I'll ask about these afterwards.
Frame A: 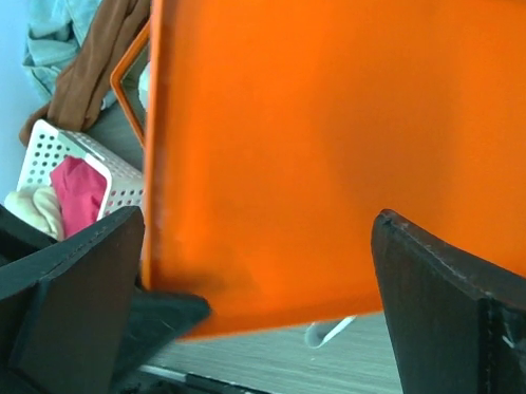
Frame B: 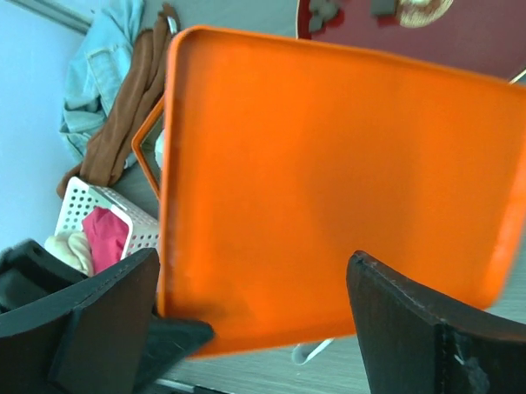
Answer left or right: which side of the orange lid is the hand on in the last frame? left
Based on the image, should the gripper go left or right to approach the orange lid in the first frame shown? right
